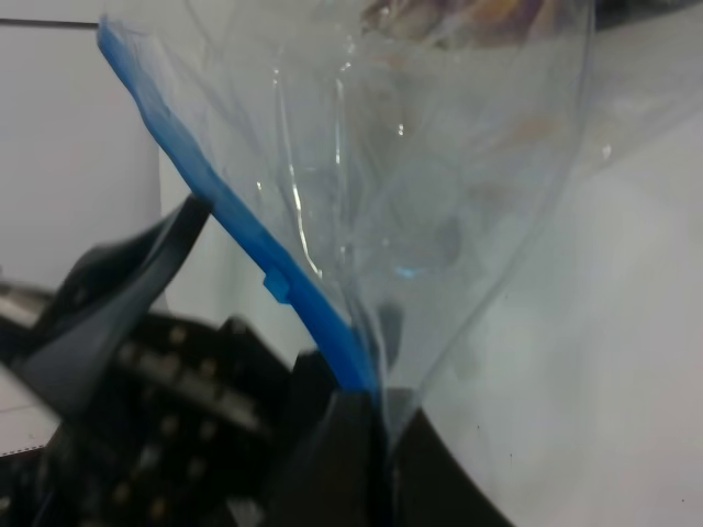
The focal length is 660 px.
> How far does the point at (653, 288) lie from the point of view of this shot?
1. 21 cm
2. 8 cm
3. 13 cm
1
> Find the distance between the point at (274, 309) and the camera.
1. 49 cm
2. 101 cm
1
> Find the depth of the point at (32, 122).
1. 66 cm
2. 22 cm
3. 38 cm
1
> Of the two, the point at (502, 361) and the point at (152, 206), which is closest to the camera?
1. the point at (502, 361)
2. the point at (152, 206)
1
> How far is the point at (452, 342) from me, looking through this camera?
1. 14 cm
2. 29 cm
2
